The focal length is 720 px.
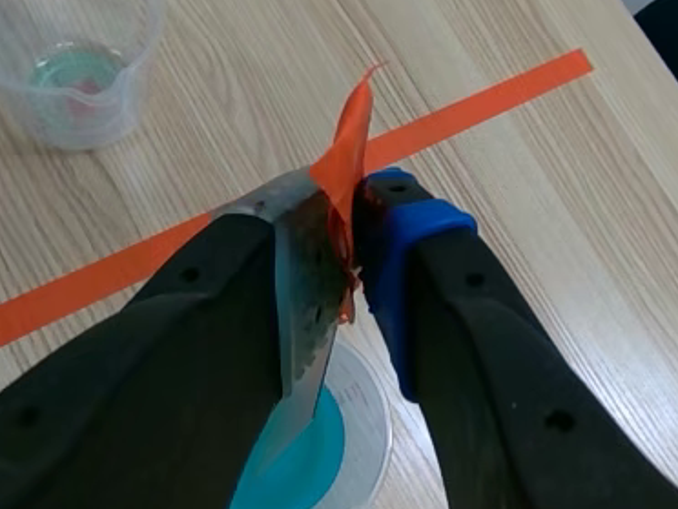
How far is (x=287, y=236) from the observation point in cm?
11.0

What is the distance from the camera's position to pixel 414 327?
0.11m

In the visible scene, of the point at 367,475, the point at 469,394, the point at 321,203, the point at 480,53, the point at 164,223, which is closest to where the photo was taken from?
the point at 469,394

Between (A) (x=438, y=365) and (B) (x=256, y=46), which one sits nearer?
(A) (x=438, y=365)

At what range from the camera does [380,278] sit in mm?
114

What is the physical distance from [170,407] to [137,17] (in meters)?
0.38

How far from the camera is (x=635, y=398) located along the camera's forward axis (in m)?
0.43

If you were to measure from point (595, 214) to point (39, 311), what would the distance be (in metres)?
0.34

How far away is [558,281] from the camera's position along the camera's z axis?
445 mm

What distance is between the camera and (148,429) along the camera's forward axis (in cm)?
7.8

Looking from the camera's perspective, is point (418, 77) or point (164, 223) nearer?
point (164, 223)

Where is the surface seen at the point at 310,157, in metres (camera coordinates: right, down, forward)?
(-0.017, -0.059, 0.434)

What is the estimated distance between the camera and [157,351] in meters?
0.08

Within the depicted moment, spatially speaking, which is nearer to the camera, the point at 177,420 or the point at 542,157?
the point at 177,420

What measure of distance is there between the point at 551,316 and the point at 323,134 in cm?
18.1

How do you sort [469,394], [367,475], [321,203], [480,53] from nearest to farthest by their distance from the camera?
[469,394], [321,203], [367,475], [480,53]

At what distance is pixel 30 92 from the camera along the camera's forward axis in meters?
0.33

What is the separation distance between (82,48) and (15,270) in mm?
134

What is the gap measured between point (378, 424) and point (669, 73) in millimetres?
367

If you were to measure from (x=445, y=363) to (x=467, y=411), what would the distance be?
1.1cm

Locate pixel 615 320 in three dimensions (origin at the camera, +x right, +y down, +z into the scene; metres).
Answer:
(0.176, 0.042, 0.446)

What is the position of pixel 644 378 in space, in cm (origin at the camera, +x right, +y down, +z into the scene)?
(19.2, 7.8, 43.9)

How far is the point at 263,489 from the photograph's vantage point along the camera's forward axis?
361mm
